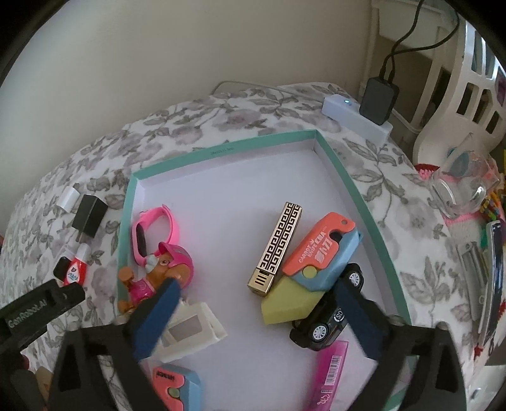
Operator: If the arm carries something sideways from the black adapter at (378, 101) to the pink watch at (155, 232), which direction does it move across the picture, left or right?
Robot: left
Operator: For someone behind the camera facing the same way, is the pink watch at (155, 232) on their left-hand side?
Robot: yes
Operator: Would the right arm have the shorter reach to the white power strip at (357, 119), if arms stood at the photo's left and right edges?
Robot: yes
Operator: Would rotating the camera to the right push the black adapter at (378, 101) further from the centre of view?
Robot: no
